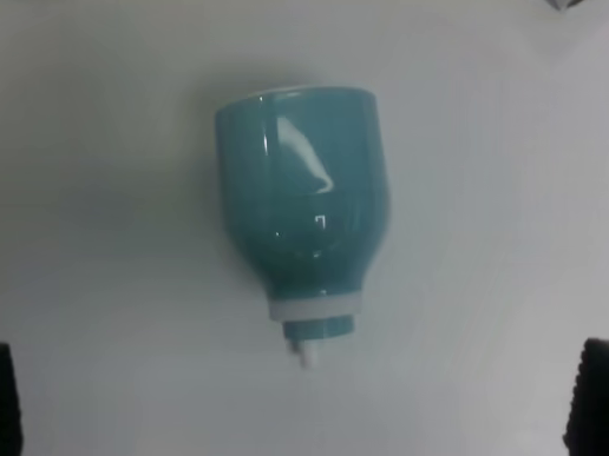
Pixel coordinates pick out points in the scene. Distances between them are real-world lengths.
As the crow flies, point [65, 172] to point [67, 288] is 5 cm.
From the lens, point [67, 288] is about 33 cm away.
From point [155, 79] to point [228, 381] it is 14 cm.
